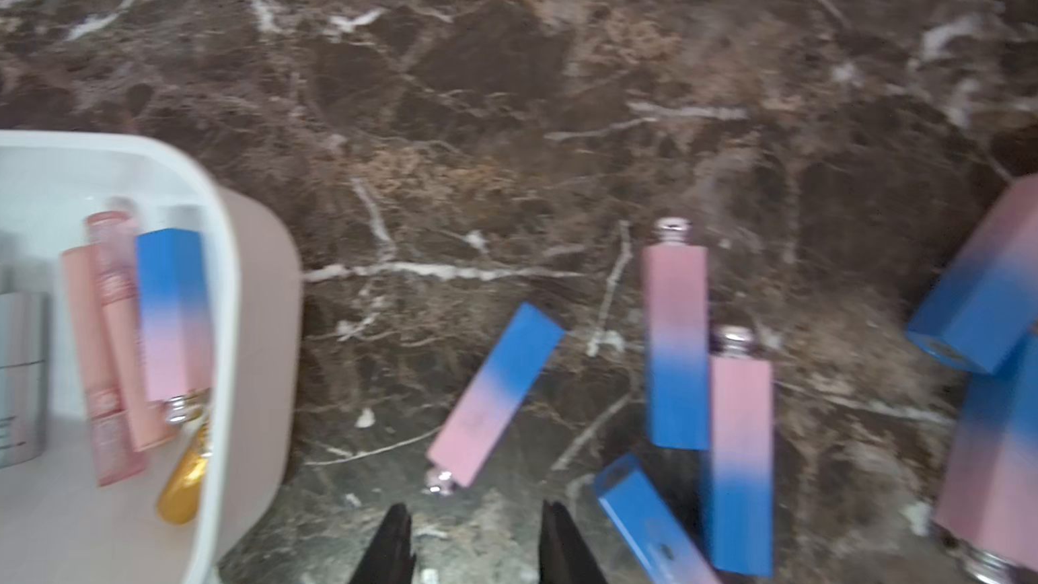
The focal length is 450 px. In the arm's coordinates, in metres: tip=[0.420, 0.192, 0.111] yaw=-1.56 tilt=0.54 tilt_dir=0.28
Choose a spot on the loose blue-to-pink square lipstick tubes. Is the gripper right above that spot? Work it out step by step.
Loose blue-to-pink square lipstick tubes: pixel (496, 393)
Spot straight below the gripper: (508, 384)
Error right in the image ≈ -0.005 m
Error up in the image ≈ -0.004 m
Image right, in the arm's axes = (cos(yaw), sin(yaw)) = (cos(-1.56), sin(-1.56)) = (0.011, -1.000)
Image up, in the arm's axes = (-sin(yaw), cos(yaw)) = (1.000, 0.011)
Move = error right · image right + error up · image up = -0.005 · (0.011, -1.000) + (-0.004) · (1.000, 0.011) = (-0.004, 0.005) m
New position = tip + move = (0.420, 0.192) + (-0.004, 0.005) = (0.416, 0.197) m
Length of the move = √((-0.004)² + 0.005²) = 0.006 m
Lined up (within 0.02 m)? 0.006 < 0.02, so yes
